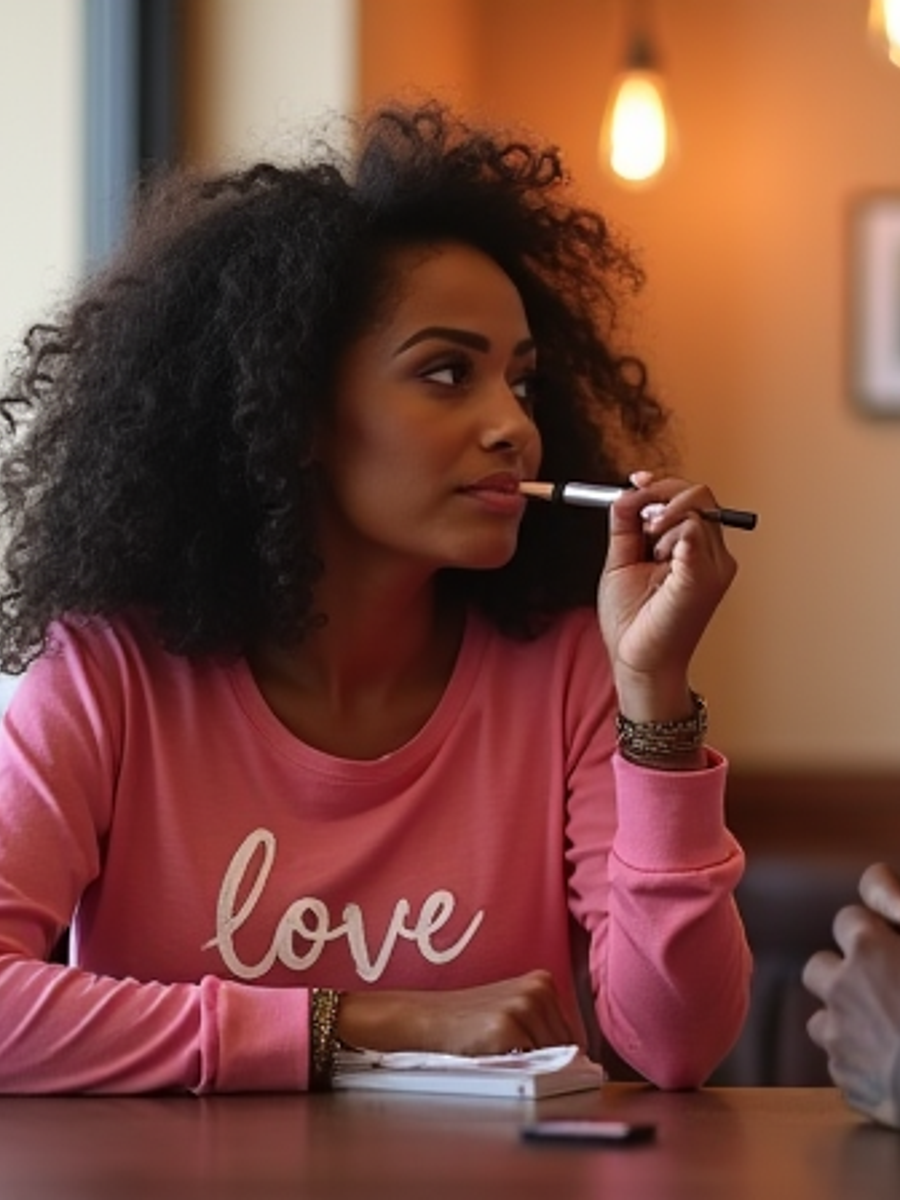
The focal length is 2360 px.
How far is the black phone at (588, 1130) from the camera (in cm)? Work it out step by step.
Edge pixels: (521, 1130), (655, 1134)
Actual span across the line of sight: about 7.8 cm
Span in the image = sqrt((655 - 521)^2 + (1134 - 1130)^2) = 134 px
Depth = focal length * actual span / span in the image = 2360 * 7.8 / 134 = 137.4 cm
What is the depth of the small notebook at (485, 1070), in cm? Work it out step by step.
Edge pixels: (332, 1077), (602, 1070)
Actual span across the line of sight: about 17.7 cm
Span in the image = sqrt((602 - 332)^2 + (1077 - 1070)^2) = 270 px
Depth = focal length * actual span / span in the image = 2360 * 17.7 / 270 = 154.7 cm
